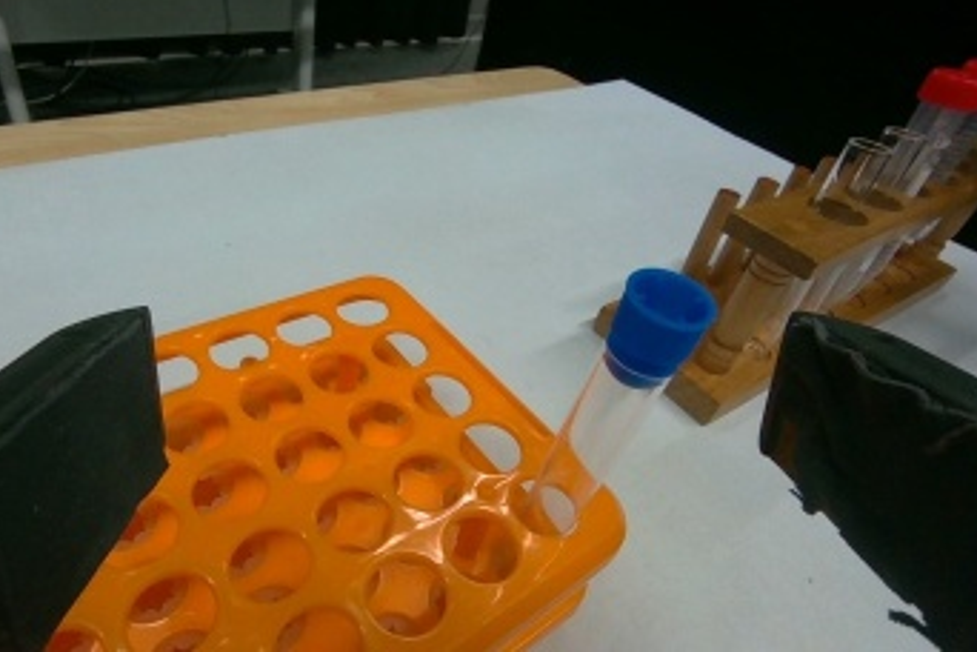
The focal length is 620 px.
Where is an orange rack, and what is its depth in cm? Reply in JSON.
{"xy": [329, 536], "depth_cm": 15.3}
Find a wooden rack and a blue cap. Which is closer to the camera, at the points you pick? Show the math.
Wooden rack: pixel (795, 250), depth ≈ 21.1 cm
Blue cap: pixel (667, 315), depth ≈ 11.2 cm
Comparison: 11.2 < 21.1
Closer: blue cap
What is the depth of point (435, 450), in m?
0.172
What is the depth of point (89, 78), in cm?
185.4
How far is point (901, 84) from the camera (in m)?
0.817
